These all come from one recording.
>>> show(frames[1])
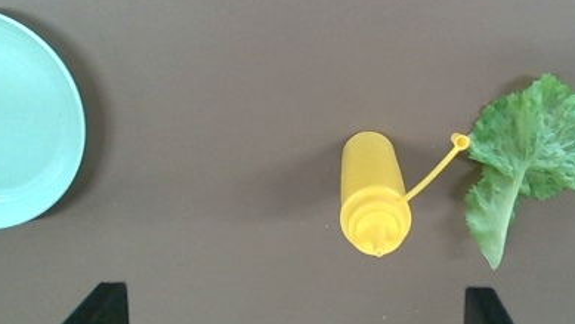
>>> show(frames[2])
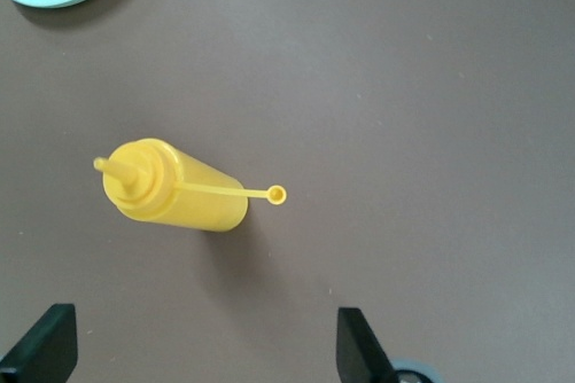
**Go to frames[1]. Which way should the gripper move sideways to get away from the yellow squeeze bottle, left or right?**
left

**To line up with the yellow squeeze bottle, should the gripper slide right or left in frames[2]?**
left

